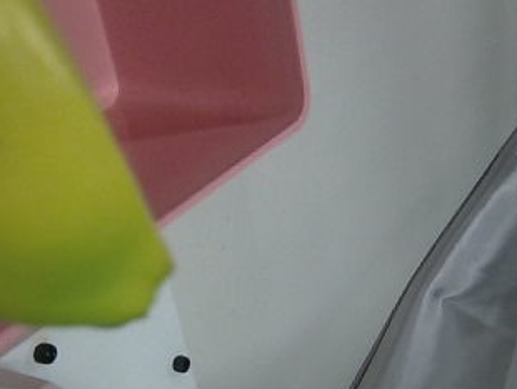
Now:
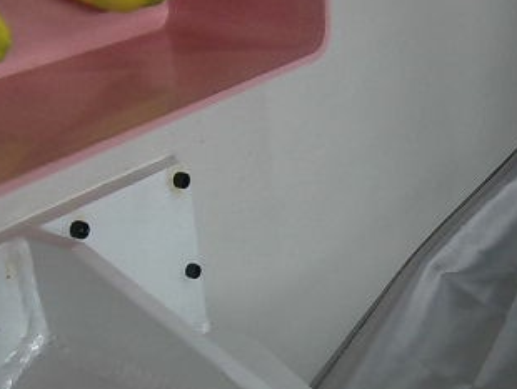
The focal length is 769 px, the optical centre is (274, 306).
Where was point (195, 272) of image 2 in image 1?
[184, 365]
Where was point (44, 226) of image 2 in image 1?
[2, 360]
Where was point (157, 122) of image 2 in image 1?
hidden
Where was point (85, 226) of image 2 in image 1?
[52, 348]
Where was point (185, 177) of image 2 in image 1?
hidden
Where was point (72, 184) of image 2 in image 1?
hidden
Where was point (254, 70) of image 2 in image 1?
[229, 154]
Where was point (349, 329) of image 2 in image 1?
[353, 376]
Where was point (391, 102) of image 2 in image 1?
[370, 130]
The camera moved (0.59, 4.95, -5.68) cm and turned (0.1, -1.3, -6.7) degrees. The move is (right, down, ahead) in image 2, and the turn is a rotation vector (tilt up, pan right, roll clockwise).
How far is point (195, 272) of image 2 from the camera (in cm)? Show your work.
In image 1: (184, 365)
Lens distortion: small
Corrected for the turn = (184, 365) rotated by (-0.1, 1.3, 6.7) degrees = (195, 356)
Parallax in y = 356 - 272 = 84 px
Pixels from centre = 356 - 306 = 50 px
Depth = (focal length * move down - pixels from centre * move ahead) / parallax = (769 * 4.95 - 50 * (-5.68)) / 84 = (3806.55 - (-284)) / 84 = 4090.55 / 84 = 48.7 cm
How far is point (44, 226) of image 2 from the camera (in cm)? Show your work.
In image 1: (2, 360)
Lens distortion: small
Corrected for the turn = (2, 360) rotated by (-0.1, 1.3, 6.7) degrees = (17, 330)
Parallax in y = 330 - 226 = 104 px
Pixels from centre = 330 - 306 = 24 px
Depth = (focal length * move down - pixels from centre * move ahead) / parallax = (769 * 4.95 - 24 * (-5.68)) / 104 = (3806.55 - (-136.32)) / 104 = 3942.87 / 104 = 37.9 cm
